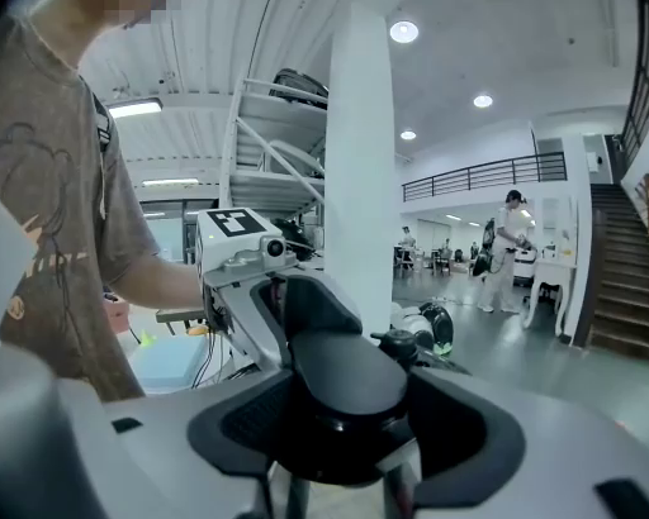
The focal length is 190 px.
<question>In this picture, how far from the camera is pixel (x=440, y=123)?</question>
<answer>about 486.1 centimetres</answer>
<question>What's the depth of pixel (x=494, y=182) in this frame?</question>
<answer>about 413.2 centimetres</answer>
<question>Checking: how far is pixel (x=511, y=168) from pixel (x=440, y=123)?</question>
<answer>about 267.9 centimetres</answer>
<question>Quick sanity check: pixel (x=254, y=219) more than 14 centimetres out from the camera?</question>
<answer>yep</answer>
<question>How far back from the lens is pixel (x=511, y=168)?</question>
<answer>about 370.6 centimetres</answer>
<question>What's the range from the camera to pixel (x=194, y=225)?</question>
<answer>about 537.0 centimetres</answer>
